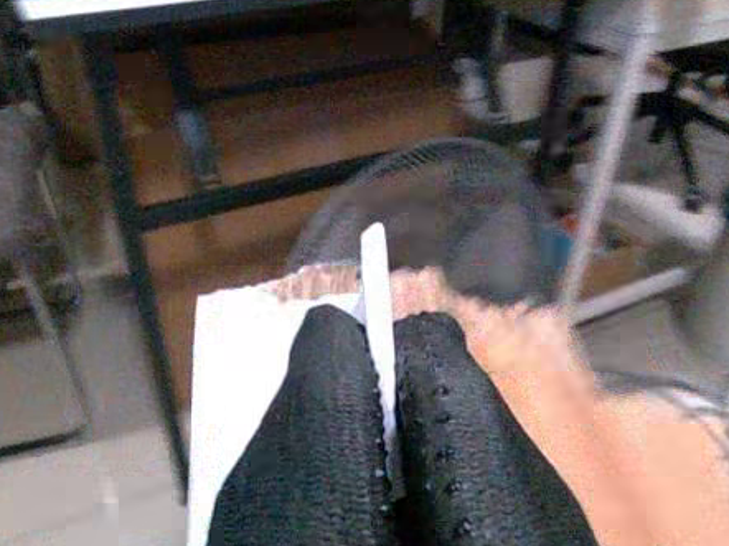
(1) Say which is more distant from the camera: point (705, 400) or point (393, 63).
[A] point (393, 63) [B] point (705, 400)
Solution: [B]
(2) i need the depth for point (294, 83)
[A] 44.3 cm [B] 79.3 cm [C] 24.8 cm
Solution: [B]
(3) What's the distance between point (705, 400) and point (169, 376)?
[A] 44.1 cm [B] 178.2 cm [C] 21.9 cm [D] 88.6 cm
Solution: [D]
(4) Check whether the distance from the camera to point (475, 226) is below 170 cm.
[A] Yes [B] No
Solution: [A]
(5) Please give distance of point (475, 226) from point (319, 388).
[A] 7.3 cm [B] 15.9 cm [C] 75.2 cm [D] 34.6 cm
Solution: [C]
(6) For the log: distance between point (393, 63) and point (109, 433)?
[A] 70.9 cm [B] 50.5 cm [C] 36.0 cm [D] 25.7 cm
Solution: [A]
(7) What's the distance from my viewpoint to point (319, 388)?
[A] 13.8 cm [B] 7.0 cm [C] 1.8 cm [D] 3.5 cm
Solution: [B]
(8) Of point (109, 433) and point (169, 376), is the latter farther from the camera?
[A] Yes [B] No
Solution: [B]
